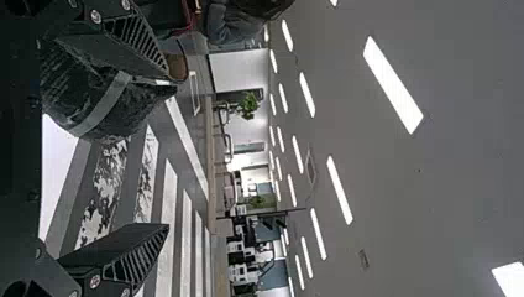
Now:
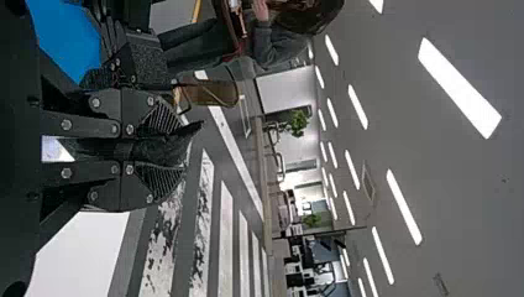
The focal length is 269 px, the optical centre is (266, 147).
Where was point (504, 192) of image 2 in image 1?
[419, 180]
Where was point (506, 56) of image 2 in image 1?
[431, 63]
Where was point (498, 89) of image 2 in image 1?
[423, 91]
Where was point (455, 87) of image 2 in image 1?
[391, 85]
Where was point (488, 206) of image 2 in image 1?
[406, 191]
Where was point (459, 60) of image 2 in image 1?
[396, 61]
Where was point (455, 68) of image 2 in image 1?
[392, 68]
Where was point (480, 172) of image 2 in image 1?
[402, 162]
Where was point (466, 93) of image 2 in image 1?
[399, 92]
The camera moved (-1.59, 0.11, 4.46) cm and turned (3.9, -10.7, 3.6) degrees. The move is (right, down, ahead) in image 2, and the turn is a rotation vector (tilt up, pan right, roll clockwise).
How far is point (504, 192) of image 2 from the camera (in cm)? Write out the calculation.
Same point in image 1: (419, 180)
Lens distortion: small
Corrected for the turn = (419, 180) rotated by (-3.9, 10.7, -3.6) degrees = (499, 192)
Disparity in x = 499 - 504 = -5 px, too small to triangulate
Depth by eye ~ 224.5 cm
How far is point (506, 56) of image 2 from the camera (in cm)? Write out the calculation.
Same point in image 1: (431, 63)
Lens distortion: small
Corrected for the turn = (431, 63) rotated by (-3.9, 10.7, -3.6) degrees = (499, 59)
Disparity in x = 499 - 506 = -7 px, too small to triangulate
Depth by eye ~ 199.6 cm
